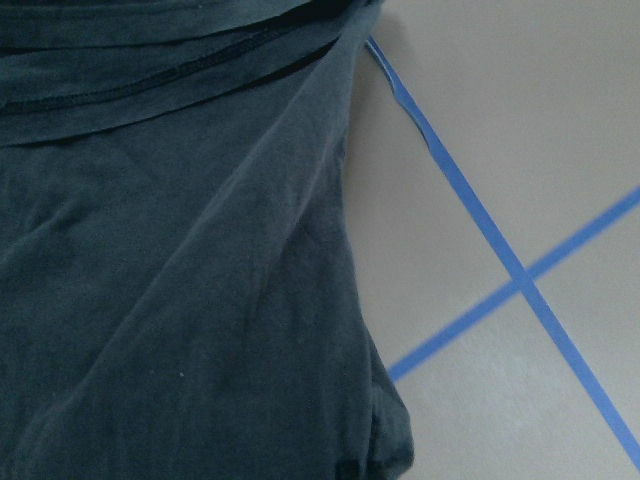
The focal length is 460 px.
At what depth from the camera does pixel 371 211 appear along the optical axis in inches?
11.04

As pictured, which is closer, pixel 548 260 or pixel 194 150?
pixel 194 150

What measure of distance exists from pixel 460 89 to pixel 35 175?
0.825 feet

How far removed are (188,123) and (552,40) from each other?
9.09 inches

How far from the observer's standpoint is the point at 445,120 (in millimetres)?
284

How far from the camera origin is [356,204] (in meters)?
0.279

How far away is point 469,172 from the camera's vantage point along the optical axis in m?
0.287

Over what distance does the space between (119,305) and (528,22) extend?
11.55 inches

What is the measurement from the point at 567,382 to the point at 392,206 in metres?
0.161

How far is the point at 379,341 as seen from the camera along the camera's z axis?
282 mm

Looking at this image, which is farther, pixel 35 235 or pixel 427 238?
pixel 427 238

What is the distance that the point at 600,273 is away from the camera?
0.298 metres

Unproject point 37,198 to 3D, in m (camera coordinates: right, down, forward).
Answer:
(-0.155, -0.022, 0.252)

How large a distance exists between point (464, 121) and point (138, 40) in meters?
0.194

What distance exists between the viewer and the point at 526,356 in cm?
29.3

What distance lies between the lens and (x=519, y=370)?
0.292m

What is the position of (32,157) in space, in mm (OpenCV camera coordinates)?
(-160, -45, 256)

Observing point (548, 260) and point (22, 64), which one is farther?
point (548, 260)

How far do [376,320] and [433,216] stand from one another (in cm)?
7.3

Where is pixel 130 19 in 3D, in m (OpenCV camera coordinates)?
(-0.103, -0.118, 0.248)

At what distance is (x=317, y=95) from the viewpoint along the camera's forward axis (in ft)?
0.819
